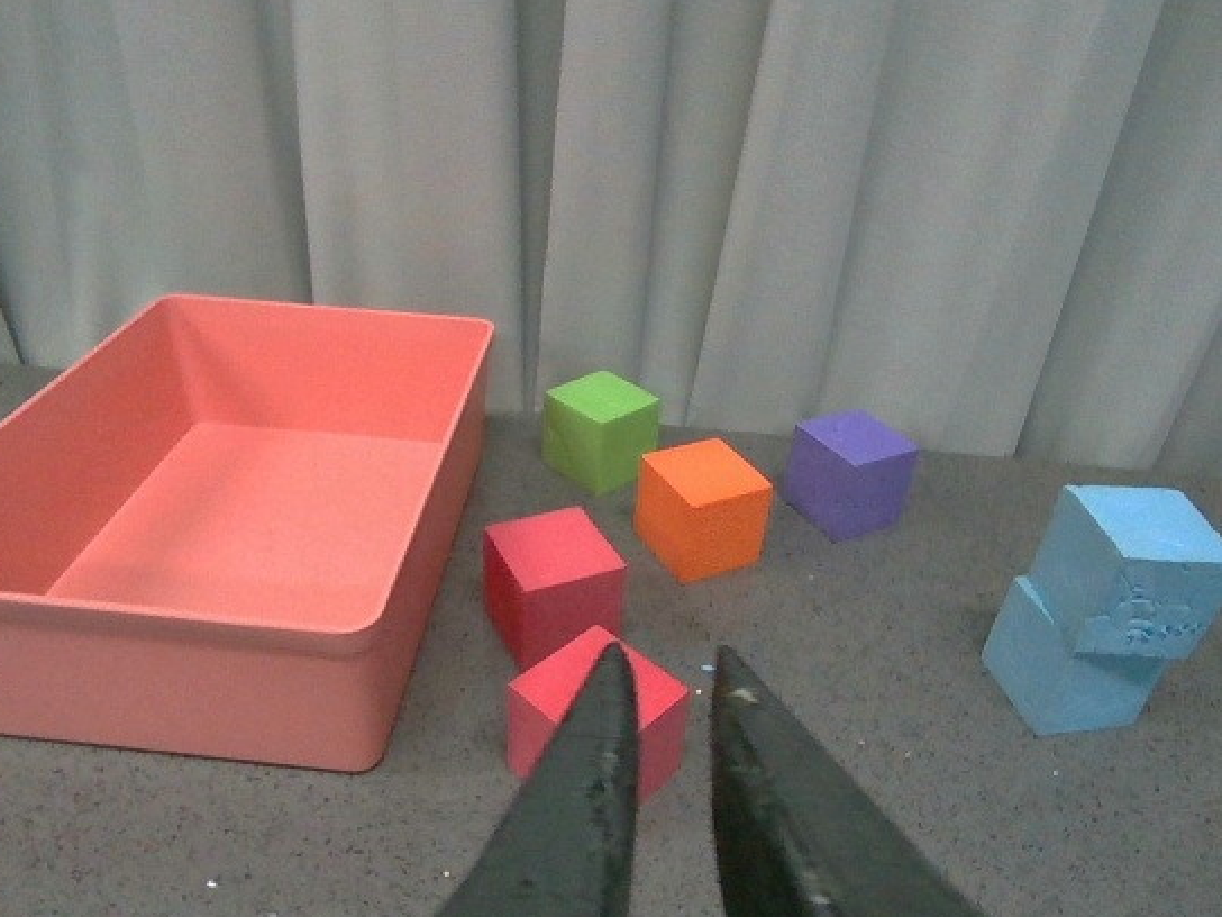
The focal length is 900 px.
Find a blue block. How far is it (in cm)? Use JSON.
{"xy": [1133, 572], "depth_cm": 40.0}
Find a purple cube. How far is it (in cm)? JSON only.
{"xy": [850, 464], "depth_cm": 57.7}
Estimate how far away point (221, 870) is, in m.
0.379
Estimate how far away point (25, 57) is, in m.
0.639
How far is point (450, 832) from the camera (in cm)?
40.2
